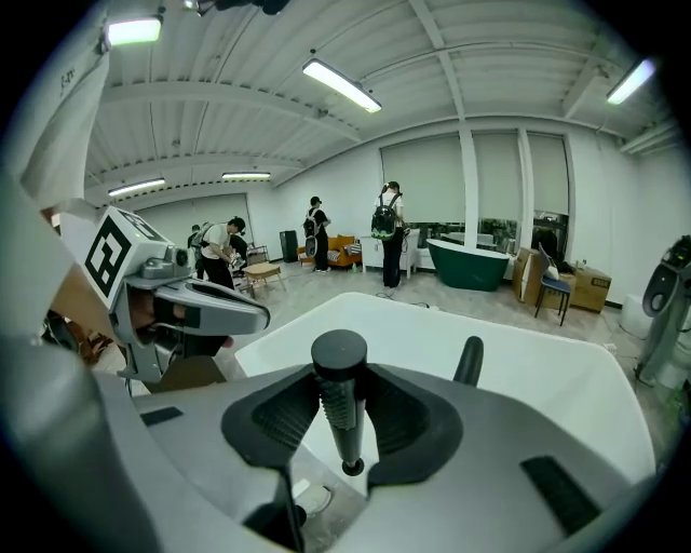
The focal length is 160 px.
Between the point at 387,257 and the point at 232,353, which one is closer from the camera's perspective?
the point at 232,353

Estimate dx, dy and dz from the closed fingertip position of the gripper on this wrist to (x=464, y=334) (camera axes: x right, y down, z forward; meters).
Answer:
(0.508, 0.167, 0.470)

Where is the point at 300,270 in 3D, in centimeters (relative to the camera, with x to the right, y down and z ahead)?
(-105.6, -26.6, 376.5)

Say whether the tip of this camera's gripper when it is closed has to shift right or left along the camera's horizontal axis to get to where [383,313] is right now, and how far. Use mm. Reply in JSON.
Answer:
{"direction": "right", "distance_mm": 208}

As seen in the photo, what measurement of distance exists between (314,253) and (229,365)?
2.517 metres

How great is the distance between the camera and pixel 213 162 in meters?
2.121

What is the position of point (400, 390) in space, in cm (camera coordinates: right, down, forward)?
(2.9, 5.7, 7.4)

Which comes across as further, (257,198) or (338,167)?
(257,198)

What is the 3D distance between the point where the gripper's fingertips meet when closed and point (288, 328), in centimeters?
65.3

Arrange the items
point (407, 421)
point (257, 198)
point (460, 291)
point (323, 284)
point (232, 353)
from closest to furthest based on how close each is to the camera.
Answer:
1. point (407, 421)
2. point (232, 353)
3. point (460, 291)
4. point (323, 284)
5. point (257, 198)

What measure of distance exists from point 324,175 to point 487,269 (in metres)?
3.834

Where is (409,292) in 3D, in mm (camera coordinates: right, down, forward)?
(919, 148, 2232)

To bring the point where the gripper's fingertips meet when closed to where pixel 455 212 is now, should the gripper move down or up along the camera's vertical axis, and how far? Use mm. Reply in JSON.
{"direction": "up", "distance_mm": 1258}

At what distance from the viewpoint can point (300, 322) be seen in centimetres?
73.6

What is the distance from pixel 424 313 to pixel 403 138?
324.8 centimetres

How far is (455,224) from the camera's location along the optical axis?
8.066 feet

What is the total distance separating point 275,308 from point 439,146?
371.7cm

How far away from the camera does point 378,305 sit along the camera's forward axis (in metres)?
0.848

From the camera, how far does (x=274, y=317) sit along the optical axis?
192.3 cm

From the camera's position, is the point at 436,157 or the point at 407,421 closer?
the point at 407,421

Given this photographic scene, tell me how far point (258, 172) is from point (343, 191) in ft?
6.434

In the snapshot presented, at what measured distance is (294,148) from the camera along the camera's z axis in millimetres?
2767

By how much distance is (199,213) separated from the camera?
3298 millimetres

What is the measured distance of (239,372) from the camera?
1080 mm

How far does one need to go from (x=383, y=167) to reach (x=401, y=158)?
391 mm

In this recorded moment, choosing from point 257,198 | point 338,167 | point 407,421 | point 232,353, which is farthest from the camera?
point 257,198

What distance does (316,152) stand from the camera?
123.37 inches
